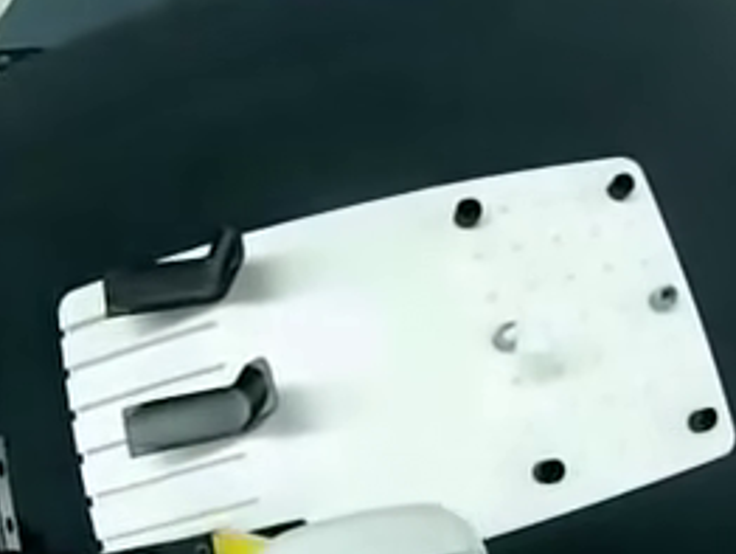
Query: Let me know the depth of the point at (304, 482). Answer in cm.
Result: Depth: 23.4 centimetres.
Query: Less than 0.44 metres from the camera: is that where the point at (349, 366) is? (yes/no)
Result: yes
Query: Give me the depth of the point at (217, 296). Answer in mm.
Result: The camera is 253 millimetres from the point at (217, 296).
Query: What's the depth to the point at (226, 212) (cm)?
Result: Around 28.6 centimetres.
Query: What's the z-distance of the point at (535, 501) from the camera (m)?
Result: 0.229 metres or so.
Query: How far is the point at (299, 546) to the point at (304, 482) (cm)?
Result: My estimate is 13.5 centimetres.
